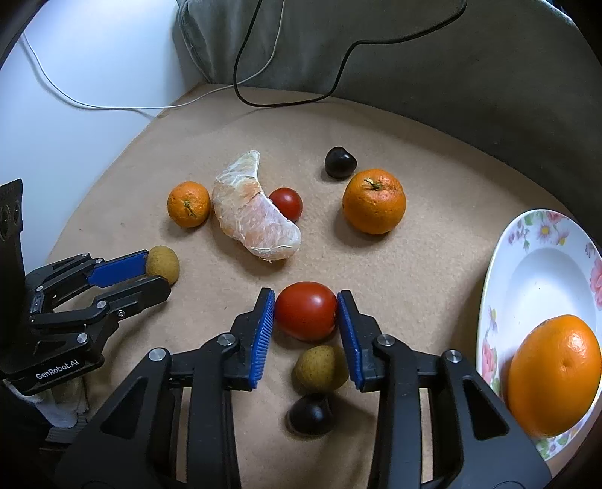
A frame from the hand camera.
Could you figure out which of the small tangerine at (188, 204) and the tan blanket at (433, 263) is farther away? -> The small tangerine is deeper.
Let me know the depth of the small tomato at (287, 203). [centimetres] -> Looks like 15 centimetres.
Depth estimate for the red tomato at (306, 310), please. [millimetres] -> Looks like 107 millimetres.
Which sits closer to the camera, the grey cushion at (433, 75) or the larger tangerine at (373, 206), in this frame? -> The nearer one is the larger tangerine.
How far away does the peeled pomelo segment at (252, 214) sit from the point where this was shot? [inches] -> 6 inches.
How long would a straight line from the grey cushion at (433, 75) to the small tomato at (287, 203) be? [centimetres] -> Looks like 18 centimetres.
